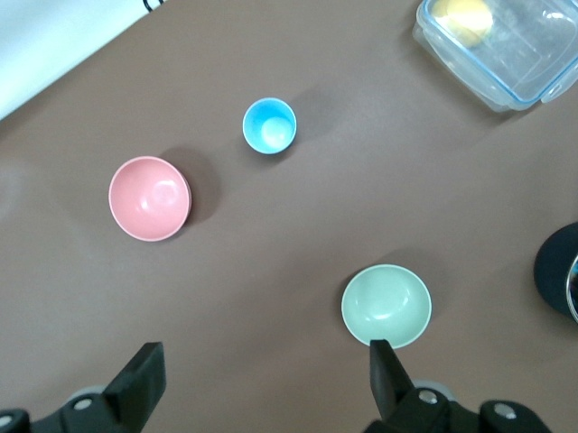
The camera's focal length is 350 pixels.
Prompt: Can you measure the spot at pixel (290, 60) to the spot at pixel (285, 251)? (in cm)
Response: About 31.0 cm

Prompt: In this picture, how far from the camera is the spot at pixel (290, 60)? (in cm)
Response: About 55.5 cm

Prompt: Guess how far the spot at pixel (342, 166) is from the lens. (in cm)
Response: About 56.6 cm

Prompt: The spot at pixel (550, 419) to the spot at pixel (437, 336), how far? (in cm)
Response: About 23.1 cm

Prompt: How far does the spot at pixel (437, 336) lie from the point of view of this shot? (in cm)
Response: About 58.3 cm

